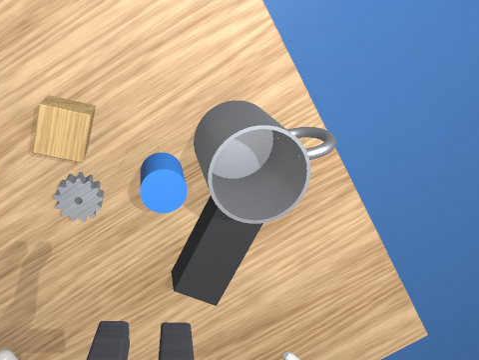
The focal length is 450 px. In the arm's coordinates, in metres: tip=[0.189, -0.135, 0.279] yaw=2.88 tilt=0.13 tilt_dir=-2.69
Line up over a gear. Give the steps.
Gear: pixel (79, 197)
Spot straight below the gripper: (142, 103)
Error right in the picture ~ -0.064 m
Error up in the picture ~ -0.095 m
Picture right, in the arm's axes = (cos(yaw), sin(yaw)) = (cos(2.88), sin(2.88)) = (-0.966, 0.259)
Picture up, in the arm's axes = (-sin(yaw), cos(yaw)) = (-0.259, -0.966)
Move = error right * picture right + error up * picture up = -0.064 * (-0.966, 0.259) + (-0.095) * (-0.259, -0.966) = (0.086, 0.075) m
Target = tip + move = (0.189, -0.135) + (0.086, 0.075) = (0.275, -0.060) m
Distance to move = sqrt(0.086**2 + 0.075**2) = 0.114 m
Lined up already (within 0.02 m)? 0.114 >= 0.02, so no
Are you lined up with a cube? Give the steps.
Cube: pixel (63, 128)
Spot straight below the gripper: (142, 103)
Error right in the picture ~ -0.067 m
Error up in the picture ~ -0.014 m
Picture right, in the arm's axes = (cos(yaw), sin(yaw)) = (cos(2.88), sin(2.88)) = (-0.966, 0.259)
Picture up, in the arm's axes = (-sin(yaw), cos(yaw)) = (-0.259, -0.966)
Move = error right * picture right + error up * picture up = -0.067 * (-0.966, 0.259) + (-0.014) * (-0.259, -0.966) = (0.068, -0.004) m
Target = tip + move = (0.189, -0.135) + (0.068, -0.004) = (0.257, -0.139) m
Distance to move = sqrt(0.068**2 + (-0.004)**2) = 0.068 m
Lined up (within 0.02 m)? 0.068 >= 0.02, so no
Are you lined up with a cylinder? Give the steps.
Cylinder: pixel (162, 183)
Spot straight below the gripper: (142, 103)
Error right in the picture ~ 0.018 m
Error up in the picture ~ -0.063 m
Picture right, in the arm's axes = (cos(yaw), sin(yaw)) = (cos(2.88), sin(2.88)) = (-0.966, 0.259)
Picture up, in the arm's axes = (-sin(yaw), cos(yaw)) = (-0.259, -0.966)
Move = error right * picture right + error up * picture up = 0.018 * (-0.966, 0.259) + (-0.063) * (-0.259, -0.966) = (-0.001, 0.066) m
Target = tip + move = (0.189, -0.135) + (-0.001, 0.066) = (0.188, -0.069) m
Distance to move = sqrt((-0.001)**2 + 0.066**2) = 0.066 m
Lined up (within 0.02 m)? 0.066 >= 0.02, so no
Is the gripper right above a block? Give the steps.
Block: pixel (212, 254)
Spot straight below the gripper: (142, 103)
Error right in the picture ~ 0.068 m
Error up in the picture ~ -0.143 m
Picture right, in the arm's axes = (cos(yaw), sin(yaw)) = (cos(2.88), sin(2.88)) = (-0.966, 0.259)
Picture up, in the arm's axes = (-sin(yaw), cos(yaw)) = (-0.259, -0.966)
Move = error right * picture right + error up * picture up = 0.068 * (-0.966, 0.259) + (-0.143) * (-0.259, -0.966) = (-0.029, 0.156) m
Target = tip + move = (0.189, -0.135) + (-0.029, 0.156) = (0.160, 0.021) m
Distance to move = sqrt((-0.029)**2 + 0.156**2) = 0.159 m
Lined up (within 0.02 m)? 0.159 >= 0.02, so no
